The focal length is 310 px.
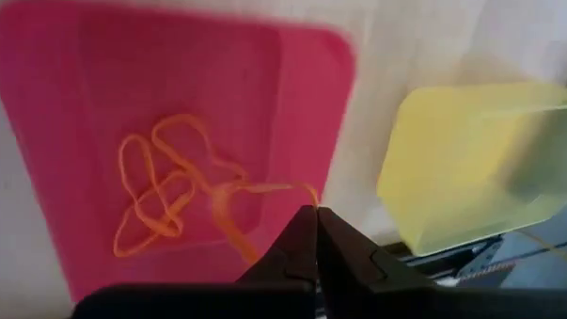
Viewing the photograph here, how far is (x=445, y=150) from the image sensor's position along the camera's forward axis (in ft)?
0.660

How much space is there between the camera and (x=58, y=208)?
187 mm

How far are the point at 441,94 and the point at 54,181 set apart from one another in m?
0.272

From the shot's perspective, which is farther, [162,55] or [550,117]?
[550,117]

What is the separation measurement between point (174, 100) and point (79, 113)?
0.049 meters

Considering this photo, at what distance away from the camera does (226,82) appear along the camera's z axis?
18.3 centimetres

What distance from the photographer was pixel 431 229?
10.49 inches

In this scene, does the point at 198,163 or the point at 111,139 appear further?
the point at 198,163

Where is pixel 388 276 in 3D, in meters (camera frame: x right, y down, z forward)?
(0.021, 0.023, 0.060)

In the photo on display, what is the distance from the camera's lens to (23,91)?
152 mm

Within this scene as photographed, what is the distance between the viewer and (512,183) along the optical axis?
0.321 m

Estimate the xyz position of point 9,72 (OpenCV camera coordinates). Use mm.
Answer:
(-130, -41, 146)

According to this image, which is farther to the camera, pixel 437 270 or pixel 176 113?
pixel 437 270

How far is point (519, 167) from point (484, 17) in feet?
0.551

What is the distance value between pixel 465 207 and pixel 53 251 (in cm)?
36.5

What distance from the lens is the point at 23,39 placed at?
141 millimetres

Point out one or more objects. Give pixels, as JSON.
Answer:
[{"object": "orange band", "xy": [225, 198]}]

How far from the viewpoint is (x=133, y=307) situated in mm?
35
